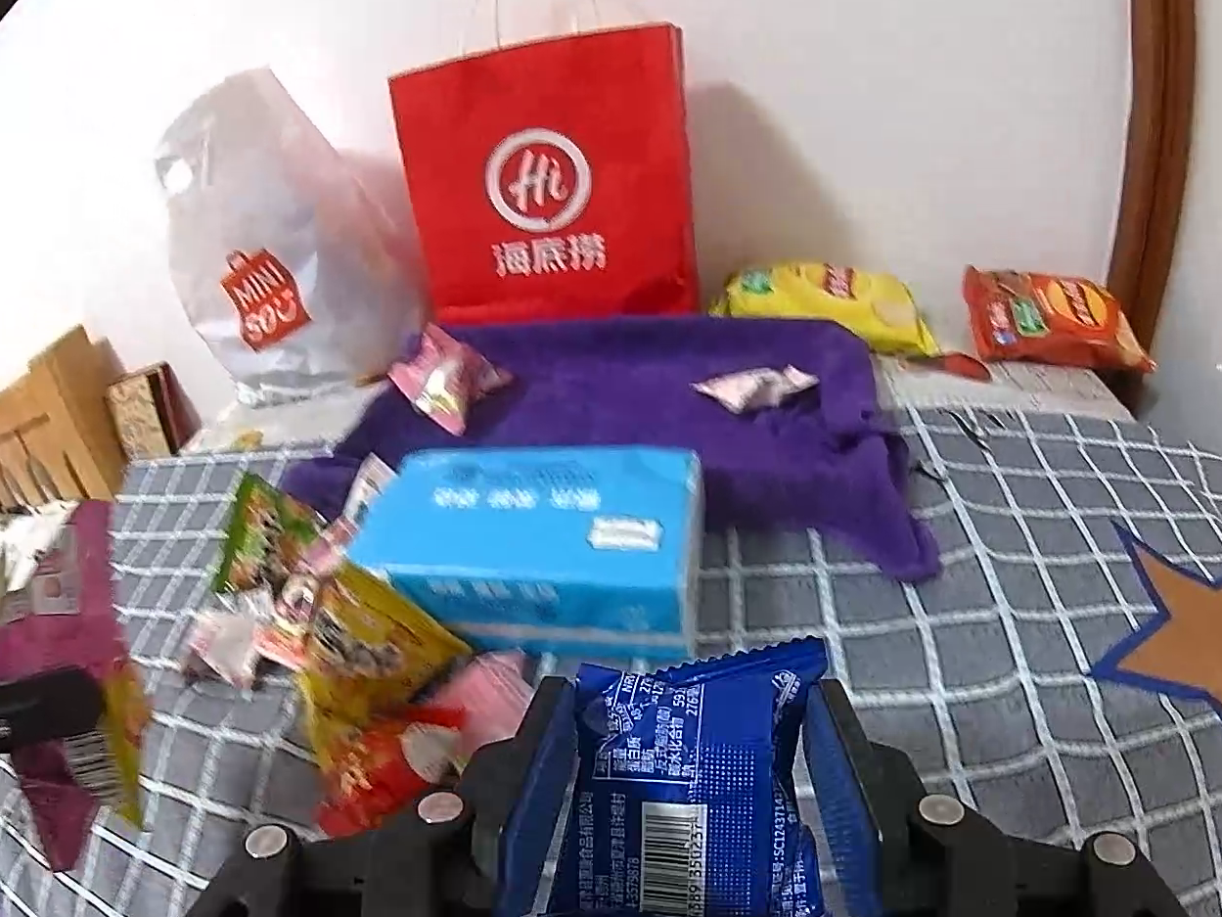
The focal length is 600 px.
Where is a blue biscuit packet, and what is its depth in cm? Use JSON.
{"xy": [693, 805], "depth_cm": 9.8}
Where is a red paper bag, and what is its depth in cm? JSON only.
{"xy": [547, 179], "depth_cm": 39.4}
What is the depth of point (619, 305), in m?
0.461
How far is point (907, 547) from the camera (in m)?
0.285
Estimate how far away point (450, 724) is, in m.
0.207
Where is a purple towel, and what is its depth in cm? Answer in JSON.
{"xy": [640, 385], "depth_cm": 43.2}
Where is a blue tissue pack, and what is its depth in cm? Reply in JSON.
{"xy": [542, 551], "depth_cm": 23.2}
